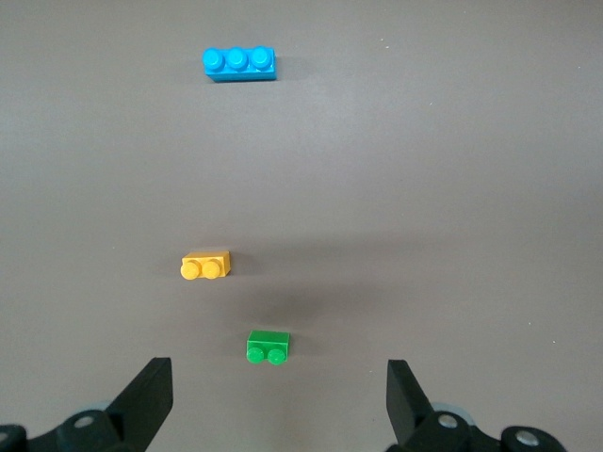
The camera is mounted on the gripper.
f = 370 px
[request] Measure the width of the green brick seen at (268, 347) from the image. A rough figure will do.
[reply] ~64 millimeters
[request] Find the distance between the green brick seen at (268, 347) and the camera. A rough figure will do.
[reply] ~562 millimeters
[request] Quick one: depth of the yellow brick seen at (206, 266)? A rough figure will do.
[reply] ~524 millimeters
